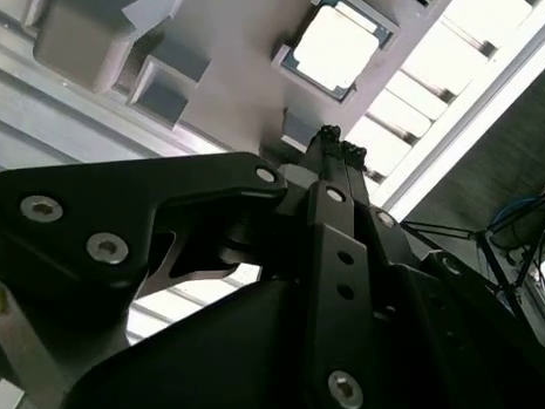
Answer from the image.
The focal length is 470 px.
**So how far away from us is the cpu @ x=332, y=43 in this picture (centimetres)? Leave out the unit.**
28.5

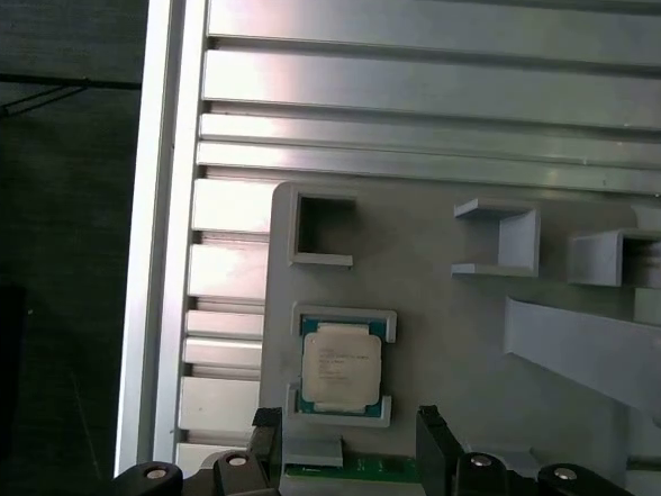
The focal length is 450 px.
**So how far away from us is the cpu @ x=338, y=364 in this picture (centimetres)? Leave out the unit.**
24.5

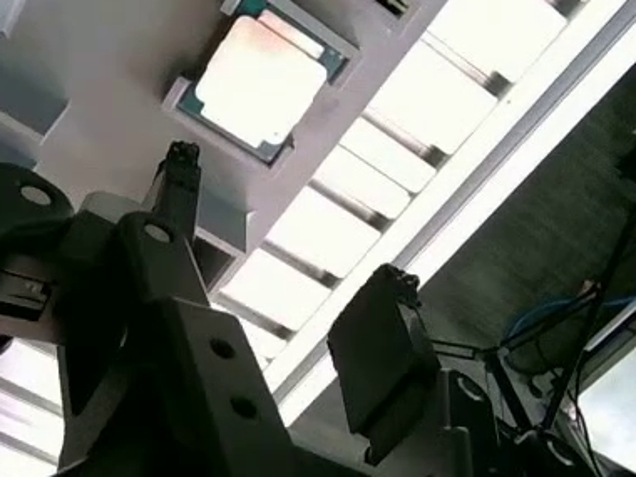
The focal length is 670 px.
**So how far away from us is the cpu @ x=258, y=77 in this picture (centimetres)? Leave out the unit.**
27.0

